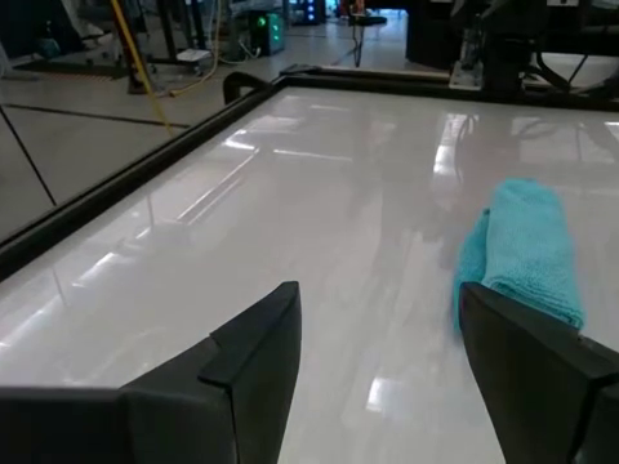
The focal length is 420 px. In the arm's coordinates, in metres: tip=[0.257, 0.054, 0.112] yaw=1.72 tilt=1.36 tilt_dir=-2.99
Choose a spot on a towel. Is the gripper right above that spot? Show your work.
Towel: at (524, 251)
Going straight down, the gripper lands: below the picture
Offset right in the picture ≈ 0.103 m
Offset up in the picture ≈ 0.137 m
Picture right, in the arm's axes = (cos(yaw), sin(yaw)) = (cos(1.72), sin(1.72)) = (-0.149, 0.989)
Picture up, in the arm's axes = (-sin(yaw), cos(yaw)) = (-0.989, -0.149)
Move = offset right · picture right + offset up · picture up = 0.103 · (-0.149, 0.989) + 0.137 · (-0.989, -0.149) = (-0.151, 0.081) m
Goal = tip + move = (0.257, 0.054) + (-0.151, 0.081) = (0.106, 0.135) m
Distance to move = √((-0.151)² + 0.081²) = 0.171 m
Lined up (within 0.02 m)? 0.171 ≥ 0.02, so no
